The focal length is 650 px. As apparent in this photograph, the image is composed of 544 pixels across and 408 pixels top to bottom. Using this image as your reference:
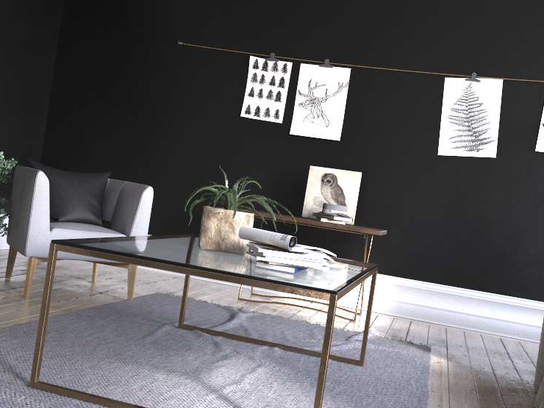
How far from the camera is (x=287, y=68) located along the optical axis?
586 cm

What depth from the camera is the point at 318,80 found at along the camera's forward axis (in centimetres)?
579

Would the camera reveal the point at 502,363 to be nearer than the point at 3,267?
Yes

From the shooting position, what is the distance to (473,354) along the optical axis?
14.3ft

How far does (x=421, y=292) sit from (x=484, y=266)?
55 cm

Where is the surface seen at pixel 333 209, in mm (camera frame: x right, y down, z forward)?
(477, 45, 5071)

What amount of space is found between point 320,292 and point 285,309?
2.94 metres

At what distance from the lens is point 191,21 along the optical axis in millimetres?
6114

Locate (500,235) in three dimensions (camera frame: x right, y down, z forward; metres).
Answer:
(1.88, 0.26, 5.37)

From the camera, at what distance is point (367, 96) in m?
5.68

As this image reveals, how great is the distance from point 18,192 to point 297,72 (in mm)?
2666

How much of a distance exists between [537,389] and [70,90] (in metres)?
4.96

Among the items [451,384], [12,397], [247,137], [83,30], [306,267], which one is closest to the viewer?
[12,397]

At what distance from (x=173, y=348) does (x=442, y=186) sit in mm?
3042

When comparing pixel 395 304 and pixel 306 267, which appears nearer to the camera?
pixel 306 267

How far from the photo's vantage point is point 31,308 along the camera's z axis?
379cm

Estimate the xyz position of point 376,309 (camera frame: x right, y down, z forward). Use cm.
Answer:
(89, 90, 557)

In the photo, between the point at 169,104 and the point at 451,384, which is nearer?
the point at 451,384

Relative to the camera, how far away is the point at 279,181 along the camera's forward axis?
585 cm

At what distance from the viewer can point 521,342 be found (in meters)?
5.17

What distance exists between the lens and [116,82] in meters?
6.29

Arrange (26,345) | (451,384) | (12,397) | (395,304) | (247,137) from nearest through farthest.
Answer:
(12,397), (26,345), (451,384), (395,304), (247,137)

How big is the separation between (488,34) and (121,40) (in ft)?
11.1
